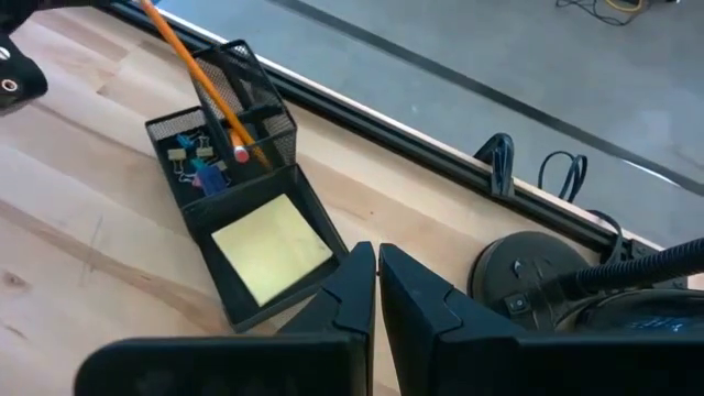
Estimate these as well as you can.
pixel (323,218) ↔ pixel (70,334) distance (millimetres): 219
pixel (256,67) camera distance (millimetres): 304
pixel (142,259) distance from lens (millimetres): 307
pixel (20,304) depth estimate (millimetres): 280
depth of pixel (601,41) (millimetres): 2048
